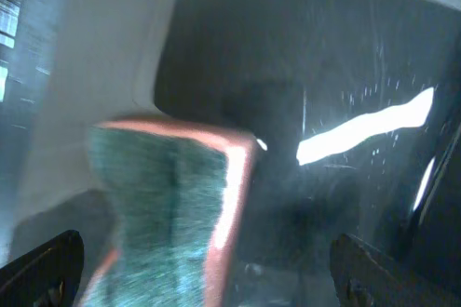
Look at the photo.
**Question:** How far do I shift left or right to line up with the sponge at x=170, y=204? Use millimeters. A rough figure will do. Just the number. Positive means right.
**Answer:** -11

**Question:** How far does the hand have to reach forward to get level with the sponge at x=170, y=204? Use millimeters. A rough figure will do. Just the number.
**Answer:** 7

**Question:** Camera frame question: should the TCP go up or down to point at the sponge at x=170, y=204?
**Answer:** up

